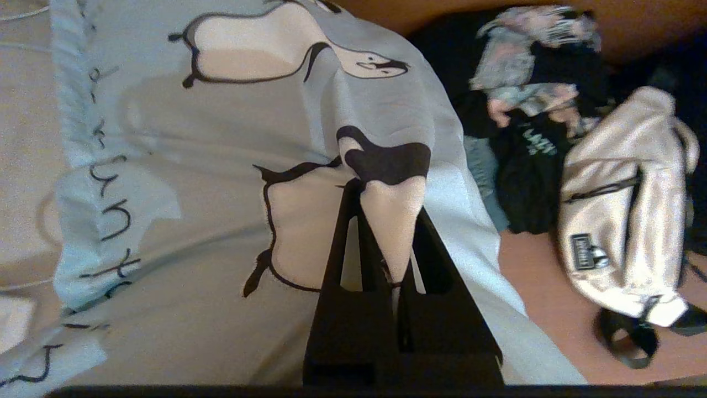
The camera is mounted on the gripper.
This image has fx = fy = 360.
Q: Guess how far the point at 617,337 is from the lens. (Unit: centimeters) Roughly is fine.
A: 49 cm
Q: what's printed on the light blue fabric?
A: cartoon animals and dark lettering
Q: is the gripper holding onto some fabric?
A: yes, it's pinching the fabric
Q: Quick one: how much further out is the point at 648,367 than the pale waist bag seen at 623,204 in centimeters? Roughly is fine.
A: 9 cm
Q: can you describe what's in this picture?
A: a black gripper is pinching a pale blue cloth with cartoon animals on it, with a pile of clothes and a pale strapped bag off to the right.
